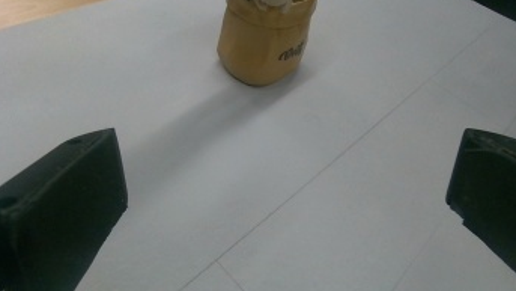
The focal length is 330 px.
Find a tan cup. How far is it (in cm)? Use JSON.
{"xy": [262, 35], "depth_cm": 26.5}
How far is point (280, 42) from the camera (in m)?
0.273
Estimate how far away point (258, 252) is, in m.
0.215
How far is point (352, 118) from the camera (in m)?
0.303
